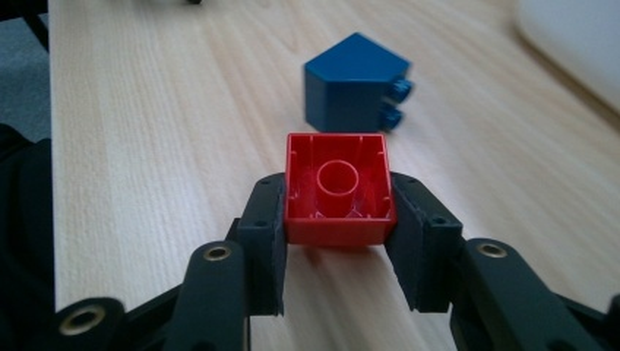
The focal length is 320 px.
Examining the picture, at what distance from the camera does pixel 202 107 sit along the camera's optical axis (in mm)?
152

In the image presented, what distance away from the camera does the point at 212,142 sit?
14.0cm

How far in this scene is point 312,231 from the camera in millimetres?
85

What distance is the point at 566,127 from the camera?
14.4 centimetres

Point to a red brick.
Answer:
[337, 192]

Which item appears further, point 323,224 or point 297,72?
point 297,72

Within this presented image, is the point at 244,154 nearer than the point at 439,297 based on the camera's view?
No

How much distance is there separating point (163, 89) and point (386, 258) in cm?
13.3

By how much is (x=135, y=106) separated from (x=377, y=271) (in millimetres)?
134

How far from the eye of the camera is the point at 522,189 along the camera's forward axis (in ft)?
0.416

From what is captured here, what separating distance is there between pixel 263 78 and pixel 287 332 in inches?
4.70

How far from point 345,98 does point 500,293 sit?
0.290 feet

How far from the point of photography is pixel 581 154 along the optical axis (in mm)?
136

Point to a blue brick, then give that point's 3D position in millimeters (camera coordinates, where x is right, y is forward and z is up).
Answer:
[354,82], at (17, 117, 35)

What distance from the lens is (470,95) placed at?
15.5 centimetres

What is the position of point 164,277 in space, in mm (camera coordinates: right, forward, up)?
(-50, 109, -35)

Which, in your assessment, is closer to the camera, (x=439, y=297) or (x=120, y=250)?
(x=439, y=297)

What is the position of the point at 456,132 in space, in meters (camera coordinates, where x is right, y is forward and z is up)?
(0.067, 0.143, 0.020)

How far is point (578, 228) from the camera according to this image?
0.385 feet
